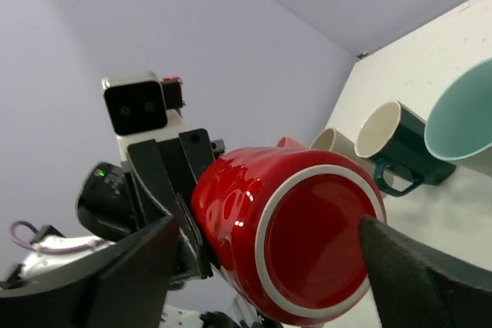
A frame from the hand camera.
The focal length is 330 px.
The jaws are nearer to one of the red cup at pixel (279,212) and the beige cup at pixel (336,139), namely the red cup.
